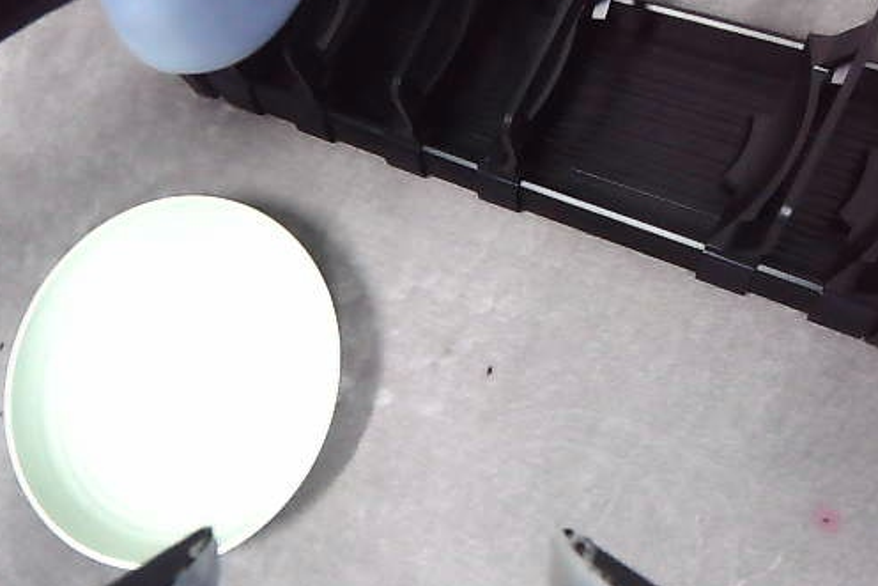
L/R offset to the rack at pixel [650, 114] from the tips in inches? Answer: 4.8 right
how far to the green plate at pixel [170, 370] from the fingertips
(in inches) Number only. Answer: 13.3
How far away along the pointing direction is the rack from the gripper fingertips in inches? Number only. Answer: 11.5
